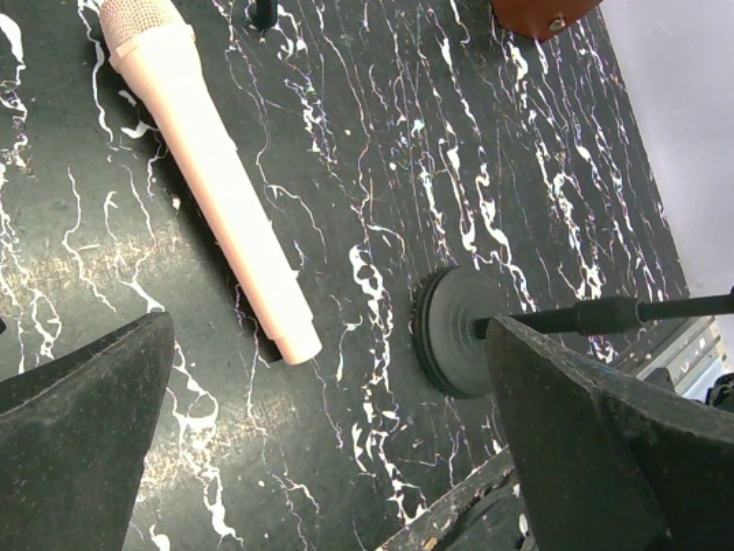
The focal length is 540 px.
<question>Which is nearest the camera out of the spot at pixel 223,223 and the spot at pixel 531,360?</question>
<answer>spot at pixel 531,360</answer>
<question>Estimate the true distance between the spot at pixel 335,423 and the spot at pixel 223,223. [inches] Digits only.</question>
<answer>6.1</answer>
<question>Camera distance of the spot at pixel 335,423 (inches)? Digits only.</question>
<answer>14.3</answer>
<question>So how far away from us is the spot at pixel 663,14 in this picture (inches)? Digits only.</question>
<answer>28.9</answer>
